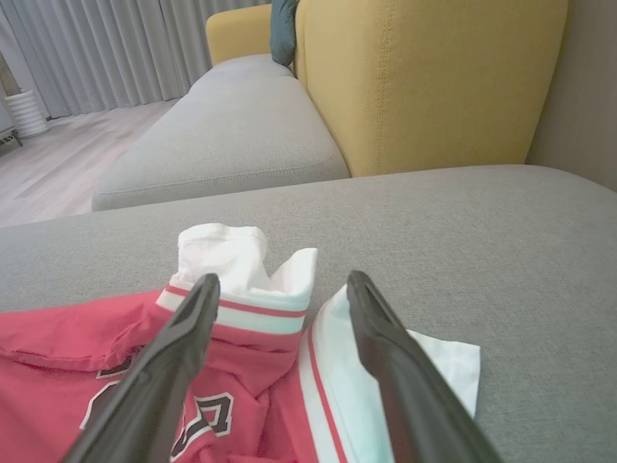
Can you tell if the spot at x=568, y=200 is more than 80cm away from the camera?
No.
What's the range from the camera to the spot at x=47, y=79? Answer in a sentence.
Looking through the camera, the spot at x=47, y=79 is about 324.5cm away.
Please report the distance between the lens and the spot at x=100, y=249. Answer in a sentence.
Measured from the camera, the spot at x=100, y=249 is 35.2cm away.
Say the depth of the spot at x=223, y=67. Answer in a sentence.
The spot at x=223, y=67 is at a depth of 217.8cm.
